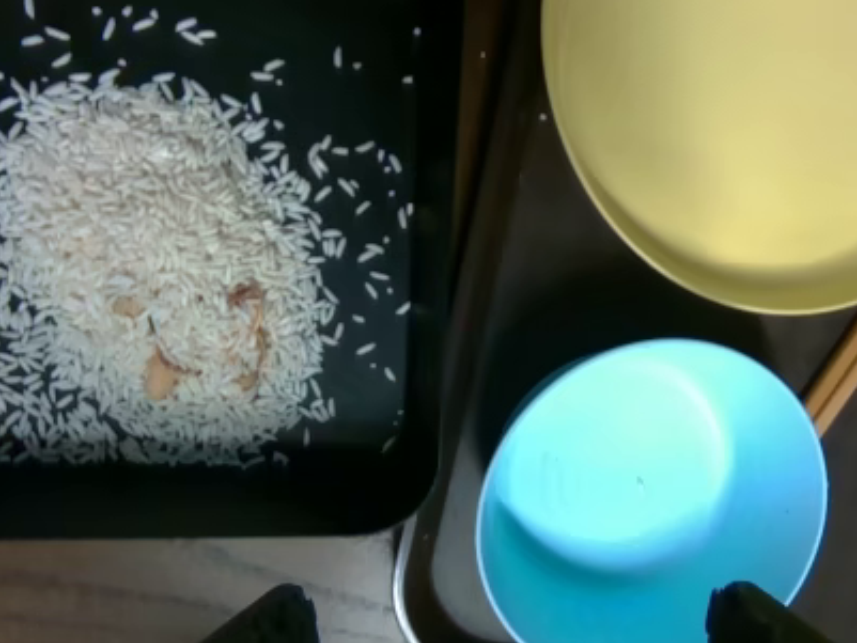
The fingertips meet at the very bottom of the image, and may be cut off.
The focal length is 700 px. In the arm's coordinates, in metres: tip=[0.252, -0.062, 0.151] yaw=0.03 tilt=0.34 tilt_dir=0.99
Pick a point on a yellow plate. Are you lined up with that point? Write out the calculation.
Yellow plate: at (793, 120)
Going straight down, the gripper lands at: (419, 397)
Error right in the image ≈ 0.139 m
Error up in the image ≈ 0.097 m
Image right, in the arm's axes = (cos(yaw), sin(yaw)) = (cos(0.03), sin(0.03)) = (1.000, 0.030)
Image up, in the arm's axes = (-sin(yaw), cos(yaw)) = (-0.030, 1.000)
Move = error right × image right + error up × image up = 0.139 × (1.000, 0.030) + 0.097 × (-0.030, 1.000) = (0.136, 0.101) m
Target = tip + move = (0.252, -0.062) + (0.136, 0.101) = (0.388, 0.039) m
Length of the move = √(0.136² + 0.101²) = 0.169 m
Lined up (within 0.02 m)? 0.169 ≥ 0.02, so no
